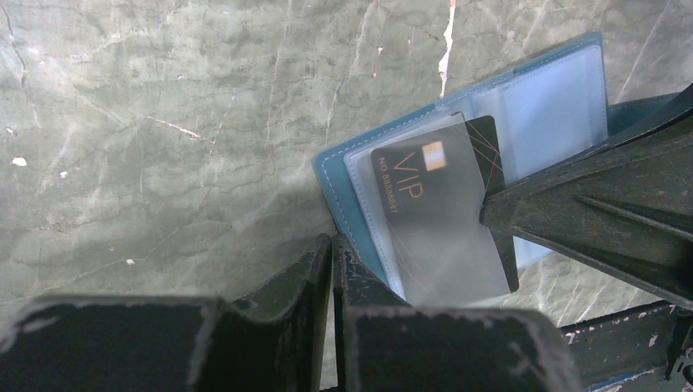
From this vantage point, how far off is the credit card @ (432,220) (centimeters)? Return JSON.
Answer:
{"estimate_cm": 16}
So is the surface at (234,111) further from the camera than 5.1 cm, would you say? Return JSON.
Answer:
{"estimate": true}
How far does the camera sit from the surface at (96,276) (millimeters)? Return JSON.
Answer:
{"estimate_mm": 123}
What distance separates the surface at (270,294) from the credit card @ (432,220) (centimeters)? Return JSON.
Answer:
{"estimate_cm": 10}
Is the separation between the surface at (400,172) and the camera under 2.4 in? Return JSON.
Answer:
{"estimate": false}
